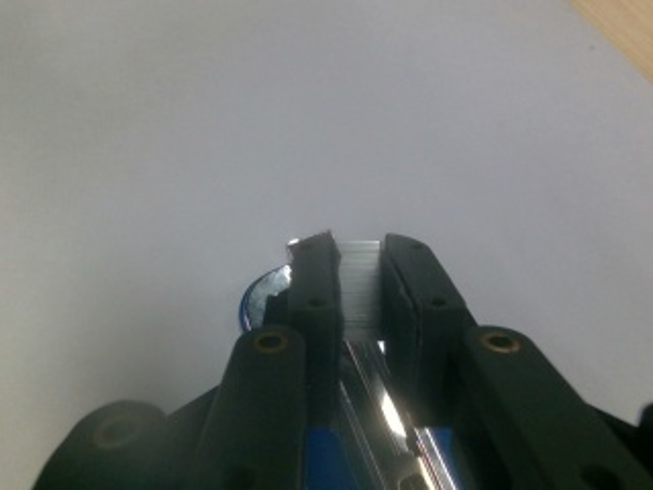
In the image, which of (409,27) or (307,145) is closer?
(307,145)

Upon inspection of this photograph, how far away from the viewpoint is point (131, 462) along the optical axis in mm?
52

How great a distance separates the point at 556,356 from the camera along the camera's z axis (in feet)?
0.52

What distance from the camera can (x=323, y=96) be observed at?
0.21 metres

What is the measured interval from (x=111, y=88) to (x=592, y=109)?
0.750ft

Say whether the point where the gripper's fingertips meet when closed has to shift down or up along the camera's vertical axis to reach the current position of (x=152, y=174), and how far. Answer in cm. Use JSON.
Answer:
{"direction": "up", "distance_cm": 3.7}

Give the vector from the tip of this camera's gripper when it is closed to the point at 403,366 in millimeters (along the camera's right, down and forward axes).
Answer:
(8, 16, -31)

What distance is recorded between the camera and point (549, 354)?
15.8 centimetres

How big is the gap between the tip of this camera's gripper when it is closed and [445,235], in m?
0.08

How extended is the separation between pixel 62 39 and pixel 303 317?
23.5 centimetres

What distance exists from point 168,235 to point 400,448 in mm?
125

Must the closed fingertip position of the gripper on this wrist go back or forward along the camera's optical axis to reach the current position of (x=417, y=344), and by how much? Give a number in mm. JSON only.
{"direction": "back", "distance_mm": 37}

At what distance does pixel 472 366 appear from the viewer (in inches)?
2.60

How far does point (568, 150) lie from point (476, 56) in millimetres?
66

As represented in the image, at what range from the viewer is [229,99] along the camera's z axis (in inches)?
8.23

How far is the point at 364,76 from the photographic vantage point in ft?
0.71

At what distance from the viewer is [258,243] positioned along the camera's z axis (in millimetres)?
176

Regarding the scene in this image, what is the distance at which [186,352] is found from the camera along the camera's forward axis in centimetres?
15.8

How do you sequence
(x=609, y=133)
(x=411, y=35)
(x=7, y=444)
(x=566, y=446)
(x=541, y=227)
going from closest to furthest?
(x=566, y=446)
(x=7, y=444)
(x=541, y=227)
(x=609, y=133)
(x=411, y=35)

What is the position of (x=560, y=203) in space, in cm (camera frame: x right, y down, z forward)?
(9.7, -1.7, 18.5)

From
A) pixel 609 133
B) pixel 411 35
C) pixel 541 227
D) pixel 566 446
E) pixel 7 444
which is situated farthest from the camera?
pixel 411 35

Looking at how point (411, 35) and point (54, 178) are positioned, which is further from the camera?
point (411, 35)

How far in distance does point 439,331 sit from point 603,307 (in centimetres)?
12.4

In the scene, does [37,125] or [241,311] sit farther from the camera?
[37,125]

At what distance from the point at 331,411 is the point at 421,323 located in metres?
0.02

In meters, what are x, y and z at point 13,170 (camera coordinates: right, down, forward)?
(-0.138, -0.033, 0.192)

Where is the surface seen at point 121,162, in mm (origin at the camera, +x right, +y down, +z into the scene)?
(-90, -36, 193)
